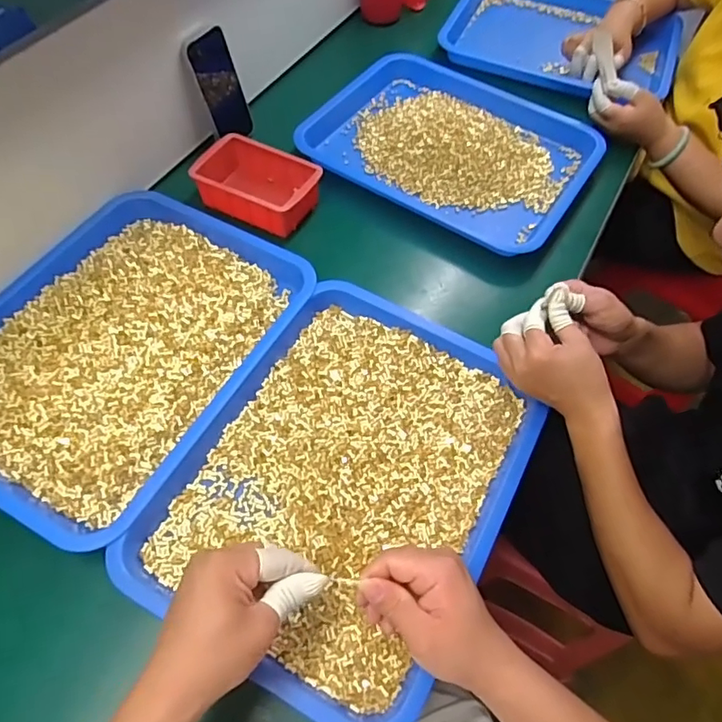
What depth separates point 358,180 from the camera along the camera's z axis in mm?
754

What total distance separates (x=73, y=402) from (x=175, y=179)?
1.150 feet

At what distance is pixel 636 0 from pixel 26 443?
109.6 cm

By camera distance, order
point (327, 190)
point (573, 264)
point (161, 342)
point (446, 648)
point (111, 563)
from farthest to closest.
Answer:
point (327, 190), point (573, 264), point (161, 342), point (111, 563), point (446, 648)

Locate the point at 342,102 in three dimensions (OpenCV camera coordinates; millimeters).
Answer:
(-26, -388, 813)

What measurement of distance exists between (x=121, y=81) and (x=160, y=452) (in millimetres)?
475

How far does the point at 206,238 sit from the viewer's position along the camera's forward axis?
67.9 cm

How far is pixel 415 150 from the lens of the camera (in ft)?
2.50

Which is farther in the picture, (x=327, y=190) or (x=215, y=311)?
(x=327, y=190)

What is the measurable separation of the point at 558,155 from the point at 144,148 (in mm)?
596

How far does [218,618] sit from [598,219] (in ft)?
2.23

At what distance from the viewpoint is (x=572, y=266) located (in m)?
0.69

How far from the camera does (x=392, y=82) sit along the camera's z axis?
876 mm

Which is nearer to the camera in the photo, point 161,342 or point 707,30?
point 161,342

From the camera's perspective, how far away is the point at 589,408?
0.49m

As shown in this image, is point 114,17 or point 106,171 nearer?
point 114,17

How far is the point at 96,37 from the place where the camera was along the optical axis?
0.65 m

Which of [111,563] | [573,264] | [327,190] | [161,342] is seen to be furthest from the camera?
[327,190]

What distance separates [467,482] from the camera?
534 mm

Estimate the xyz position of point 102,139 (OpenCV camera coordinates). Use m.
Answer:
(-0.337, -0.289, 0.718)

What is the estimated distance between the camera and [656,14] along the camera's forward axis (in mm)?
910

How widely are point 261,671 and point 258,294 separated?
0.39m

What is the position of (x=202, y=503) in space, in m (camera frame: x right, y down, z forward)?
(-0.153, 0.138, 0.521)
